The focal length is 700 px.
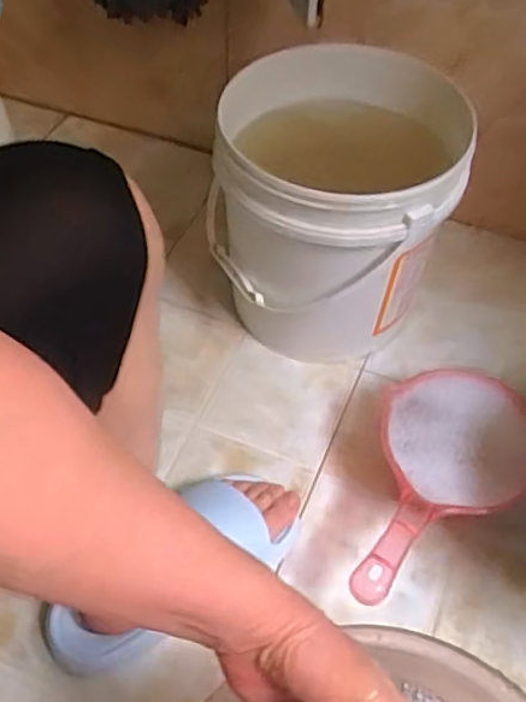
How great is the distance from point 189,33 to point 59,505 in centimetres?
87.8

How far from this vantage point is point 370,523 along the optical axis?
71.7cm

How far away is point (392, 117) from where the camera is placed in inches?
32.86

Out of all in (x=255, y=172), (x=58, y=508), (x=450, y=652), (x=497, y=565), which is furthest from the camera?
(x=497, y=565)

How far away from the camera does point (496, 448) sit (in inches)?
27.02

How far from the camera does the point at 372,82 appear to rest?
80.9 centimetres

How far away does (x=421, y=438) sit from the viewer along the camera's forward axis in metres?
0.697

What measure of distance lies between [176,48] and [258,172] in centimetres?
49.3

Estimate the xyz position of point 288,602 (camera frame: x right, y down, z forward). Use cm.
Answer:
(1.2, 12.6, 35.1)

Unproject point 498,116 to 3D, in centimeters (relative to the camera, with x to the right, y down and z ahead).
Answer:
(29.7, -29.7, 89.8)

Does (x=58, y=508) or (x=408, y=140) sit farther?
(x=408, y=140)

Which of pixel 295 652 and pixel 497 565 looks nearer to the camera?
pixel 295 652

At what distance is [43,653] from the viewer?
2.049ft

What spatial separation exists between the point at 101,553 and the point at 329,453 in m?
0.493

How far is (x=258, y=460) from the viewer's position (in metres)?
0.761

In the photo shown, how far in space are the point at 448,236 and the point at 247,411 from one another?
39.5 centimetres

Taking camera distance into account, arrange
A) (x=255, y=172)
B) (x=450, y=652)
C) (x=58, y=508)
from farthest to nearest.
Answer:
1. (x=255, y=172)
2. (x=450, y=652)
3. (x=58, y=508)

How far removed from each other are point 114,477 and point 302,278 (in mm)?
453

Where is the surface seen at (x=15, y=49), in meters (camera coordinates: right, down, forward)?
(-0.385, -0.466, 1.064)

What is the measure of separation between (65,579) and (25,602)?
16.29 inches

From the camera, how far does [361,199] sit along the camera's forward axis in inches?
24.54

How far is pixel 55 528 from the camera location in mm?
275

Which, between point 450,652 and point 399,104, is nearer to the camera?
point 450,652
